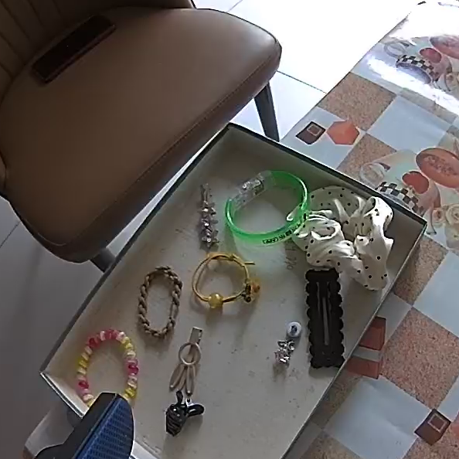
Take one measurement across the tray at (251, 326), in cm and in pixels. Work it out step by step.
Actual size ≈ 21.4 cm
Edge pixels: (129, 243), (332, 382)
Size in the image = √((332 - 129)² + (382 - 243)²) = 246 px
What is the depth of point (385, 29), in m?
1.283
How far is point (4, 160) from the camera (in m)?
0.660
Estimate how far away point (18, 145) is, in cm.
66.2
